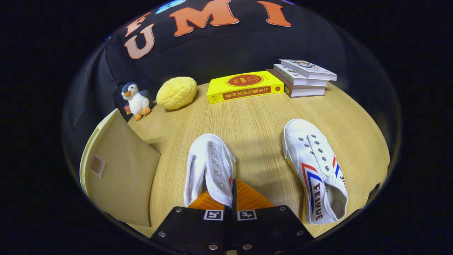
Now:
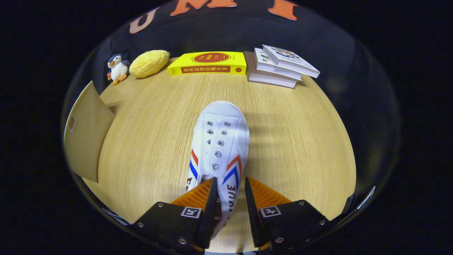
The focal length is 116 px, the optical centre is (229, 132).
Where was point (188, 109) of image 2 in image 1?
[259, 134]
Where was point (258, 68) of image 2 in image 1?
[294, 83]
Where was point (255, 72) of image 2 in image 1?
[294, 87]
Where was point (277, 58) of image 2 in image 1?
[307, 71]
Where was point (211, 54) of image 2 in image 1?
[242, 77]
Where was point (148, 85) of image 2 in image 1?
[190, 116]
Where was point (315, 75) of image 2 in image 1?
[335, 79]
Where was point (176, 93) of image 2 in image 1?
[233, 120]
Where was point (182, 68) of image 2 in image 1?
[224, 94]
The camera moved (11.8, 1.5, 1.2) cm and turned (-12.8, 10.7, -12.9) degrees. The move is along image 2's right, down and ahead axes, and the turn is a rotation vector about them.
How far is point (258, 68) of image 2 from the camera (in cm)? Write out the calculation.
Same point in image 1: (294, 83)
Lens distortion: too large to triangulate
Depth by eye ≈ 30.4 cm
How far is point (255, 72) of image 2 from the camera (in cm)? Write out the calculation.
Same point in image 1: (294, 87)
Lens distortion: too large to triangulate
Depth by eye ≈ 30.3 cm
